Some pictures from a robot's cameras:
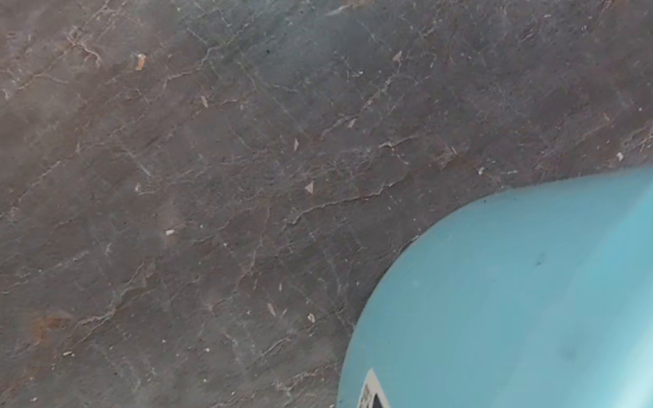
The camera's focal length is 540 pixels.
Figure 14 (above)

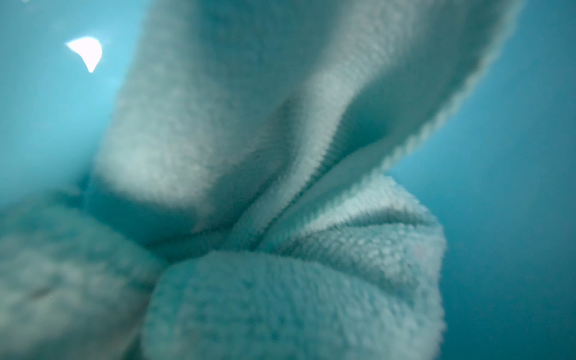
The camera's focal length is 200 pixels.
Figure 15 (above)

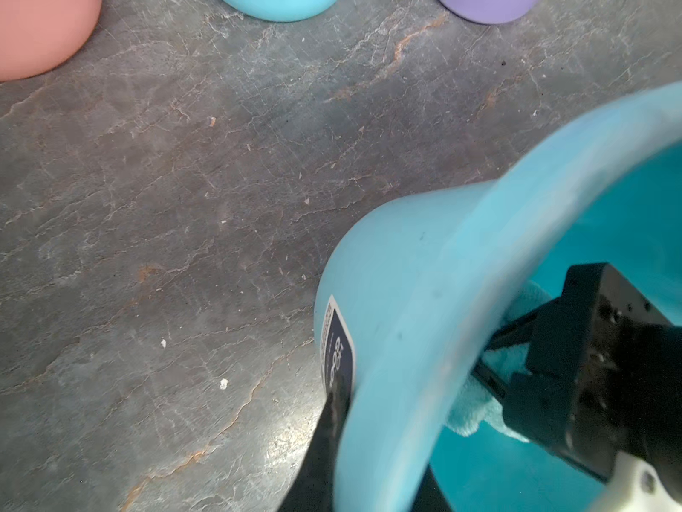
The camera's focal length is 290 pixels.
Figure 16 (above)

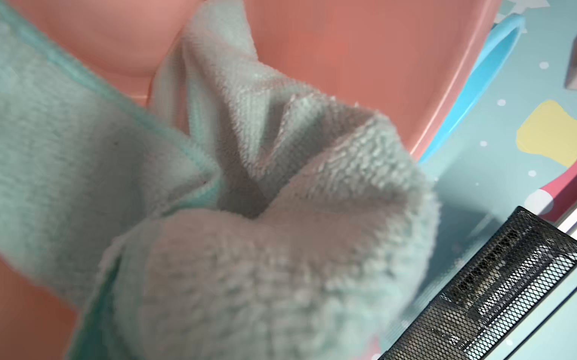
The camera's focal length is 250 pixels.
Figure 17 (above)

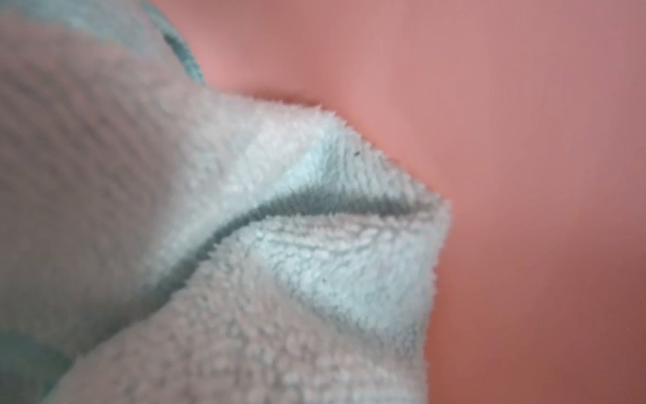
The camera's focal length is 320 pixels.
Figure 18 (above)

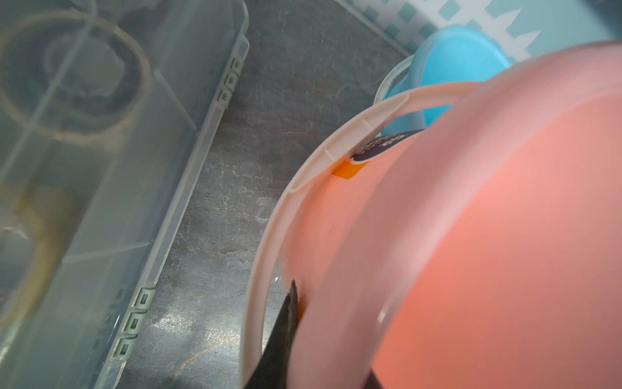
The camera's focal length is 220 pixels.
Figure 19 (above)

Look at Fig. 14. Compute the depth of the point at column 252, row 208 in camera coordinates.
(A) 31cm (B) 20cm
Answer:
(A) 31cm
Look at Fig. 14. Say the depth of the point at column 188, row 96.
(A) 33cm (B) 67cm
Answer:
(A) 33cm
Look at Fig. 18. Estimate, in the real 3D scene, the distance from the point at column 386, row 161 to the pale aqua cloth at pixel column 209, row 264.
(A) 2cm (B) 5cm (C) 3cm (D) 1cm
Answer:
(B) 5cm
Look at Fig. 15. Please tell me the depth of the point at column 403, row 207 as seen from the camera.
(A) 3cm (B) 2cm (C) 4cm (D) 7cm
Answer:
(D) 7cm
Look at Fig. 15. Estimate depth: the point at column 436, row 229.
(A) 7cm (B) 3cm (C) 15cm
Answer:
(A) 7cm
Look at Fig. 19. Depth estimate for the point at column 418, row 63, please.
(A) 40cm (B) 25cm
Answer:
(B) 25cm
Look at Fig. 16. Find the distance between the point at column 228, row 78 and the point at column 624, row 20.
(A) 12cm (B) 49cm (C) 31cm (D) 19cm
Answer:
(B) 49cm
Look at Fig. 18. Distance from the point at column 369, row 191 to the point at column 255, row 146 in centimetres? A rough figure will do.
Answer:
3cm.
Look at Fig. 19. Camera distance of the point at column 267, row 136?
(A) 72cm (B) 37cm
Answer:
(B) 37cm
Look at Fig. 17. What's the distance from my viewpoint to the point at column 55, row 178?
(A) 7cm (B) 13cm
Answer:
(A) 7cm
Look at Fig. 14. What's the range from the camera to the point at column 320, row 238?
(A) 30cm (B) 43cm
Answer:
(A) 30cm
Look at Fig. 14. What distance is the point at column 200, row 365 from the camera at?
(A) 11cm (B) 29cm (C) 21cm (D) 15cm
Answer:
(B) 29cm
